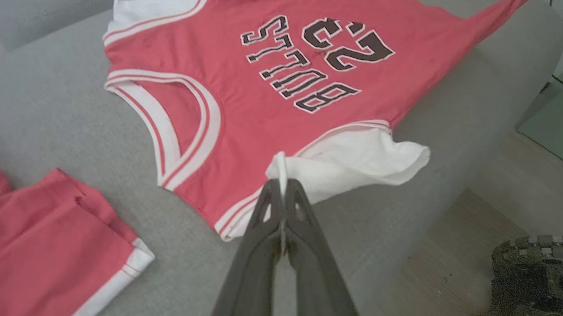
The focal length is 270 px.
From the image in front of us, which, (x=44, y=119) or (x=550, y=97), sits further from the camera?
(x=550, y=97)

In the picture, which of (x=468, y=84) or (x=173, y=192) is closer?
(x=173, y=192)

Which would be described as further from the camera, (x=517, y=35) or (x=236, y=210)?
(x=517, y=35)

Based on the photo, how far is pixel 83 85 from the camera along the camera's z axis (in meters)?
0.289

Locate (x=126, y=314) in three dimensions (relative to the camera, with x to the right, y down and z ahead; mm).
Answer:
(-113, 114, 186)

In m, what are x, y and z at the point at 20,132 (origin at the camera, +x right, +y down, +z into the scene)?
(-0.259, -0.026, 0.254)

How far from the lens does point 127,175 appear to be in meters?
0.233

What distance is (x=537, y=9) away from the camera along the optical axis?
472 millimetres

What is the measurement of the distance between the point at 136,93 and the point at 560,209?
3.311ft

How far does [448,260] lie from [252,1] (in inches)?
25.71

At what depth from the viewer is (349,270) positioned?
0.774 ft

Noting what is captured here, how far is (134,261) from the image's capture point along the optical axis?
0.192m

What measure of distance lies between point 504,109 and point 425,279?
1.272ft

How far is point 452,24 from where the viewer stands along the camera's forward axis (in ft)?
1.192

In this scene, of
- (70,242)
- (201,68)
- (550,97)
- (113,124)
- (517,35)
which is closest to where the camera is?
(70,242)

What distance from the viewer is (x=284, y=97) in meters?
0.288

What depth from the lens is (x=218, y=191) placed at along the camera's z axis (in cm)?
23.1

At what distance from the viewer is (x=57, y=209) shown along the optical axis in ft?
0.617

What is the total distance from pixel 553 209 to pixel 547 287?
16.08 inches

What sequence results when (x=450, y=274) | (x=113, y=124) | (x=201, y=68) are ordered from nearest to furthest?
(x=113, y=124), (x=201, y=68), (x=450, y=274)

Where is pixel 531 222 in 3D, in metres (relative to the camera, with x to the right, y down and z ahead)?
(0.638, 0.166, 0.653)

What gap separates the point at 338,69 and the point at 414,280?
19.54 inches
